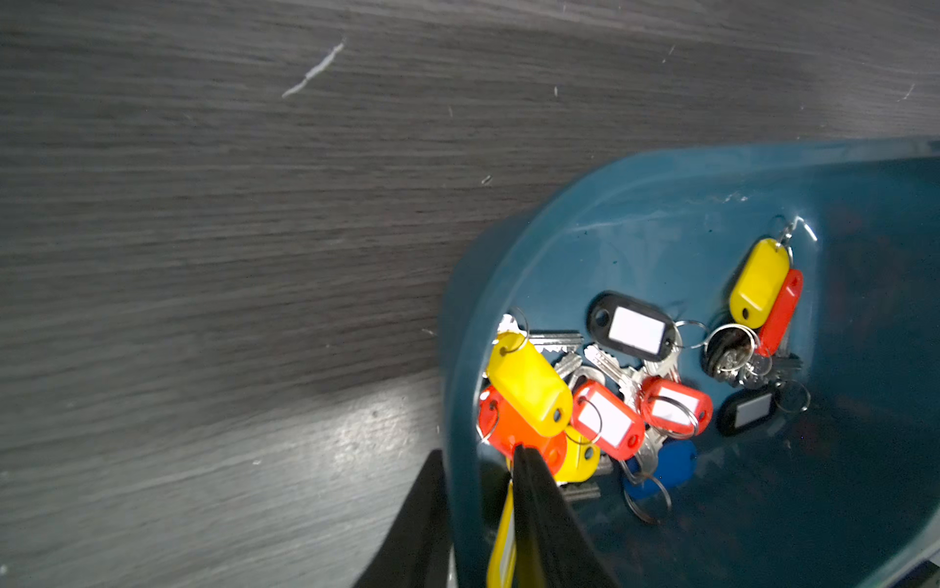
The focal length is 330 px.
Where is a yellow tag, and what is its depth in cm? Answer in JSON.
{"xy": [765, 270], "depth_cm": 15.7}
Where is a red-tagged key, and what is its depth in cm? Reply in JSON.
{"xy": [602, 415], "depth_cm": 12.9}
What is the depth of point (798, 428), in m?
0.175
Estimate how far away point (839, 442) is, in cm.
16.5
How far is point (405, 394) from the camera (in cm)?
12.2
